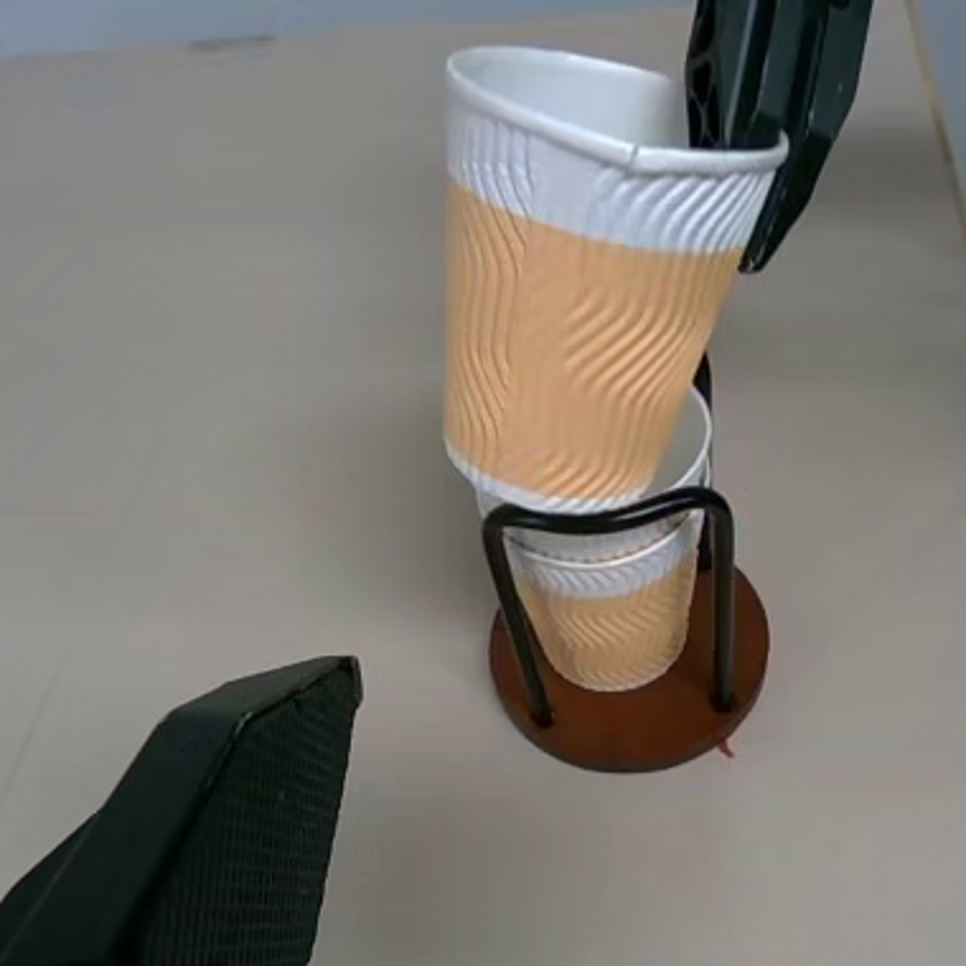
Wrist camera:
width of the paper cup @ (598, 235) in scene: 63 millimetres
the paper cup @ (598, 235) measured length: 104 millimetres
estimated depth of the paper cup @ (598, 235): 199 millimetres
